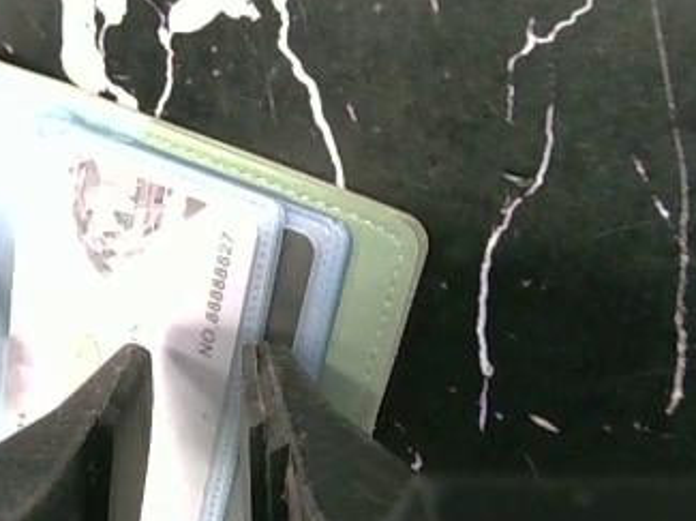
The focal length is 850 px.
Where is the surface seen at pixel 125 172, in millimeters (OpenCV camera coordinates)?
(-42, -17, 155)

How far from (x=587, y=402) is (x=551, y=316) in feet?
0.05

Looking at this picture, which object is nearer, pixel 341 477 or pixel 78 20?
pixel 341 477

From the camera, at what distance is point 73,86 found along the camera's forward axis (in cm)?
16.4

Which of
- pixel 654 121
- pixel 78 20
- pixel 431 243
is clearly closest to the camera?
pixel 654 121

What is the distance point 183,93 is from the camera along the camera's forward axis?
153mm

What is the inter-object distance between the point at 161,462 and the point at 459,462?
0.201 feet

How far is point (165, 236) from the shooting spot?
0.15 m

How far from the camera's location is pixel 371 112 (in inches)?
5.40

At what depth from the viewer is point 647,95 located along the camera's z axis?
11.8 cm

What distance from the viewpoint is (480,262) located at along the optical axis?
0.446 feet

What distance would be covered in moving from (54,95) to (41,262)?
0.113 ft

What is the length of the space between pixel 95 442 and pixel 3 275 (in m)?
0.10

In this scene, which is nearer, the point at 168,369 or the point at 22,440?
the point at 22,440

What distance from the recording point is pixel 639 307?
0.13 m

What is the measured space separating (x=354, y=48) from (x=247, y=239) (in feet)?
0.12

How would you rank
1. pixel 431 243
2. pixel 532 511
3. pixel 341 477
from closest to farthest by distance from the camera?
pixel 532 511 < pixel 341 477 < pixel 431 243

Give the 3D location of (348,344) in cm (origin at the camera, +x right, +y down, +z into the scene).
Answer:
(0.0, 1.4, 14.7)

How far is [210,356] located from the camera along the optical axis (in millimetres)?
156

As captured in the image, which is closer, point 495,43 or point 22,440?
point 22,440

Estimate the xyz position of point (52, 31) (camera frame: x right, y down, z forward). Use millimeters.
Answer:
(-59, -46, 163)

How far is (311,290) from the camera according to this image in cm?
14.5
